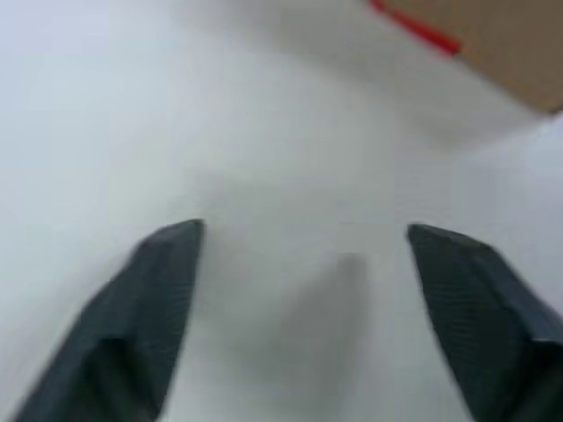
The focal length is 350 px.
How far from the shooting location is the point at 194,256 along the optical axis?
0.286 feet

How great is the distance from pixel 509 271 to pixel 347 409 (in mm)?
51

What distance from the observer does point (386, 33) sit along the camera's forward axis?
14.2cm

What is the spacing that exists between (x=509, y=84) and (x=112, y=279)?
6.38 inches

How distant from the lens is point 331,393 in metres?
0.088

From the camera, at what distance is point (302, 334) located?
0.095 meters

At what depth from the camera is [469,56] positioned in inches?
5.91

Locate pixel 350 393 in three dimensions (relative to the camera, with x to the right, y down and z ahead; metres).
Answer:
(0.018, 0.047, 0.089)

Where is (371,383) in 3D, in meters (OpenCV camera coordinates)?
(0.023, 0.045, 0.090)

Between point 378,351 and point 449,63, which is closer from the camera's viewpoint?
point 378,351

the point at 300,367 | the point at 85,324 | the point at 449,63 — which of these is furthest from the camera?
the point at 449,63

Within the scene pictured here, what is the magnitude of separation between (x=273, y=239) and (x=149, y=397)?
0.053m

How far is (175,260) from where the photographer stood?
75 millimetres

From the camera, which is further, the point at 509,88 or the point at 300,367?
the point at 509,88

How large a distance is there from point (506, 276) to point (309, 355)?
0.051 metres

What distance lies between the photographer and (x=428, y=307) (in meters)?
0.092

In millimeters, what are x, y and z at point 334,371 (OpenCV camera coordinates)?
(14, 42, 91)

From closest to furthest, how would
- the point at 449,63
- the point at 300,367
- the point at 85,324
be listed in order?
the point at 85,324, the point at 300,367, the point at 449,63

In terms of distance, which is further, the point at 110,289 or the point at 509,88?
the point at 509,88

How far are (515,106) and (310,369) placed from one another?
0.127 m

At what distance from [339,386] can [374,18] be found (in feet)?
0.457

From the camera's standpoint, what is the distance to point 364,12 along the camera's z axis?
14.5 cm

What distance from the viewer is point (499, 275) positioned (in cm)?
6.7
